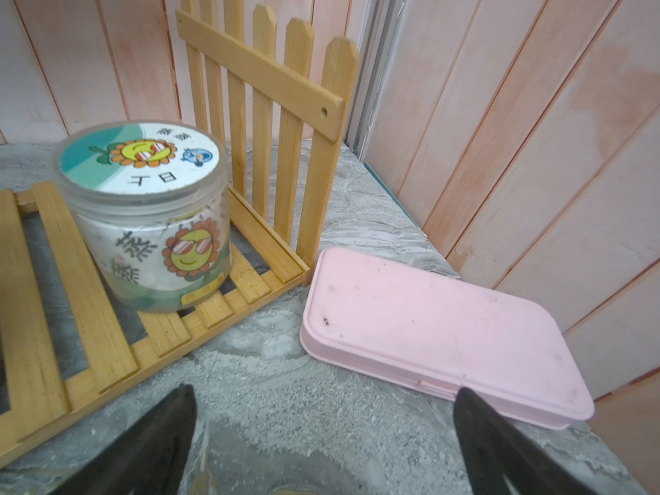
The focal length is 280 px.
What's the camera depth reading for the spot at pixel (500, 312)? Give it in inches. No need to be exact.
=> 9 inches
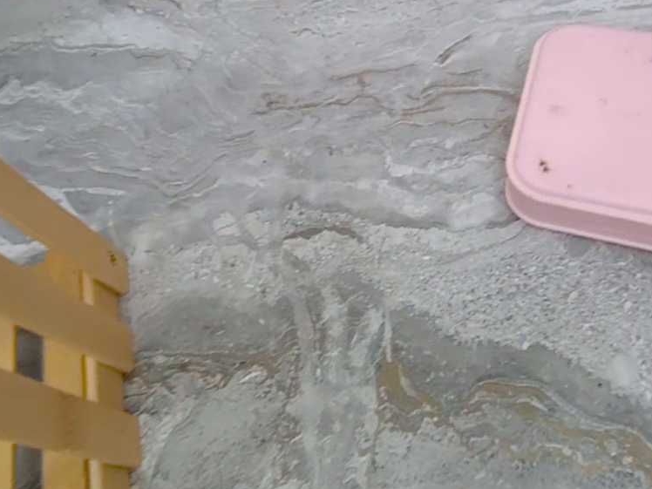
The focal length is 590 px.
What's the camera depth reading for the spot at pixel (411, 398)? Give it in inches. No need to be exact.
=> 10 inches
